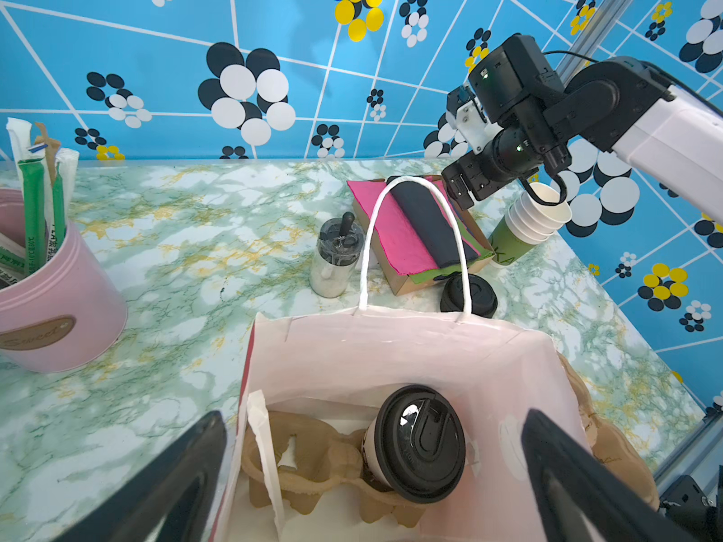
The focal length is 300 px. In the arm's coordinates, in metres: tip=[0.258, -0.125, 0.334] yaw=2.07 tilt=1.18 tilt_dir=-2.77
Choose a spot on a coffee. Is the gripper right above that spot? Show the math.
Coffee: pixel (417, 443)
Spot straight below the gripper: (290, 487)
Gap right in the picture ≈ 0.101 m
Gap up in the picture ≈ 0.028 m
Picture right, in the arm's axes = (cos(yaw), sin(yaw)) = (cos(2.07), sin(2.07)) = (-0.479, 0.878)
Picture up, in the arm's axes = (-sin(yaw), cos(yaw)) = (-0.878, -0.479)
Move = gap right × picture right + gap up × picture up = 0.101 × (-0.479, 0.878) + 0.028 × (-0.878, -0.479) = (-0.073, 0.075) m
Target = tip + move = (0.258, -0.125) + (-0.073, 0.075) = (0.185, -0.050) m
Length of the move = √((-0.073)² + 0.075²) = 0.105 m
Lined up (within 0.02 m)? 0.105 ≥ 0.02, so no
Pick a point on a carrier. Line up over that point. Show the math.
Carrier: pixel (309, 450)
Spot straight below the gripper: (290, 487)
Gap right in the picture ≈ 0.022 m
Gap up in the picture ≈ 0.037 m
Picture right, in the arm's axes = (cos(yaw), sin(yaw)) = (cos(2.07), sin(2.07)) = (-0.479, 0.878)
Picture up, in the arm's axes = (-sin(yaw), cos(yaw)) = (-0.878, -0.479)
Move = gap right × picture right + gap up × picture up = 0.022 × (-0.479, 0.878) + 0.037 × (-0.878, -0.479) = (-0.043, 0.002) m
Target = tip + move = (0.258, -0.125) + (-0.043, 0.002) = (0.215, -0.123) m
Length of the move = √((-0.043)² + 0.002²) = 0.043 m
Lined up before moving (within 0.02 m)? 0.043 ≥ 0.02, so no
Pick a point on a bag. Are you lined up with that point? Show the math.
Bag: pixel (388, 346)
Spot straight below the gripper: (290, 487)
Gap right in the picture ≈ 0.051 m
Gap up in the picture ≈ 0.076 m
Picture right, in the arm's axes = (cos(yaw), sin(yaw)) = (cos(2.07), sin(2.07)) = (-0.479, 0.878)
Picture up, in the arm's axes = (-sin(yaw), cos(yaw)) = (-0.878, -0.479)
Move = gap right × picture right + gap up × picture up = 0.051 × (-0.479, 0.878) + 0.076 × (-0.878, -0.479) = (-0.091, 0.008) m
Target = tip + move = (0.258, -0.125) + (-0.091, 0.008) = (0.167, -0.117) m
Length of the move = √((-0.091)² + 0.008²) = 0.091 m
Lined up (within 0.02 m)? 0.091 ≥ 0.02, so no
